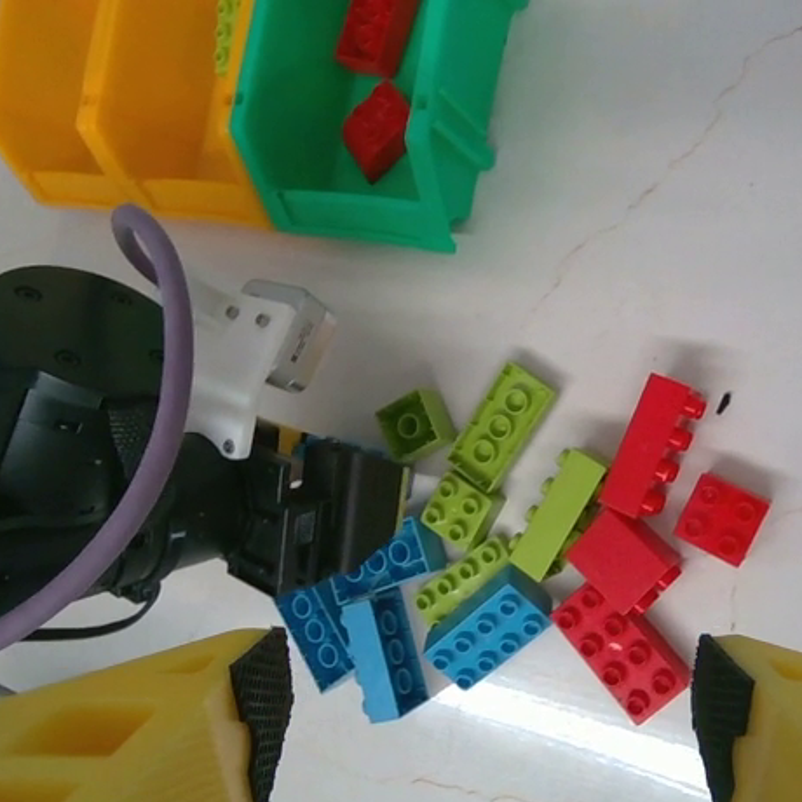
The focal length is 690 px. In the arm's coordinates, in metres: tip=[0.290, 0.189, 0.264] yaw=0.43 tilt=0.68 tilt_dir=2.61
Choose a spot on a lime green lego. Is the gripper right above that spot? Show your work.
Lime green lego: at (518, 400)
Spot straight below the gripper: (708, 529)
Offset right in the image ≈ -0.095 m
Offset up in the image ≈ 0.062 m
Image right, in the arm's axes = (cos(yaw), sin(yaw)) = (cos(0.43), sin(0.43)) = (0.909, 0.417)
Image up, in the arm's axes = (-sin(yaw), cos(yaw)) = (-0.417, 0.909)
Move = offset right × image right + offset up × image up = -0.095 × (0.909, 0.417) + 0.062 × (-0.417, 0.909) = (-0.112, 0.017) m
Goal = tip + move = (0.290, 0.189) + (-0.112, 0.017) = (0.178, 0.206) m
Distance to move = √((-0.112)² + 0.017²) = 0.113 m
Lined up (within 0.02 m)? 0.113 ≥ 0.02, so no
